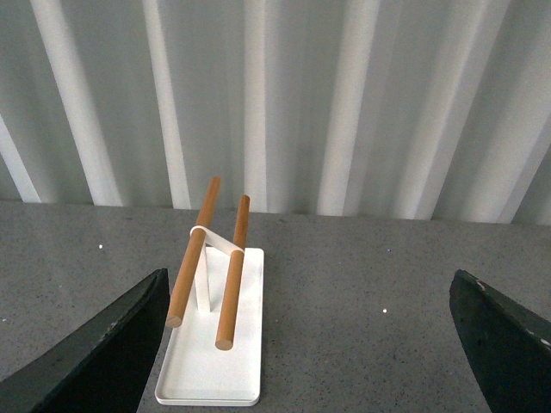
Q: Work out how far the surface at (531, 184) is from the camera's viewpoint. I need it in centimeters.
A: approx. 66.7 centimeters
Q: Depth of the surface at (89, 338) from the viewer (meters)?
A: approx. 0.069 meters
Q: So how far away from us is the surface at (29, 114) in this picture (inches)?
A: approx. 23.6 inches
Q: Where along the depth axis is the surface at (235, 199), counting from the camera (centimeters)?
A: approx. 71.5 centimeters
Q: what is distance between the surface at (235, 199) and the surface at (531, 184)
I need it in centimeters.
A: approx. 58.7 centimeters
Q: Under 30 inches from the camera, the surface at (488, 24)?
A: yes
